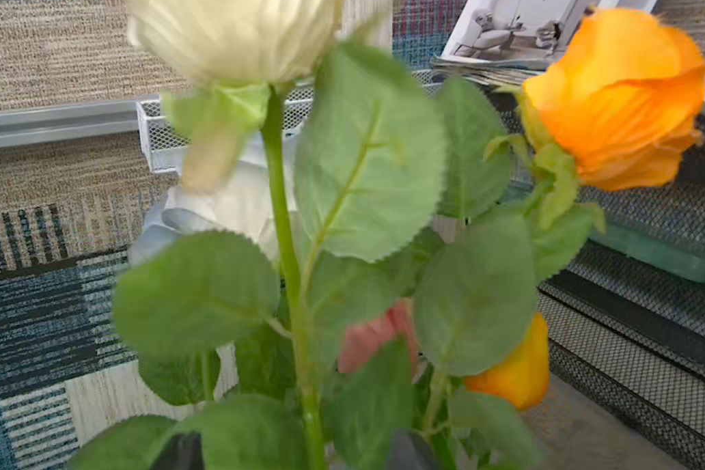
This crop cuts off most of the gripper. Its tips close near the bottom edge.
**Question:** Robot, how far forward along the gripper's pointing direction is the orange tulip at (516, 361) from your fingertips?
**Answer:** About 7cm along the axis.

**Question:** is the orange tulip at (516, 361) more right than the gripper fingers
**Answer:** Yes

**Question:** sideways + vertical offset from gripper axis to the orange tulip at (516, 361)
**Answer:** The gripper should go 9cm to the right and 5cm down.

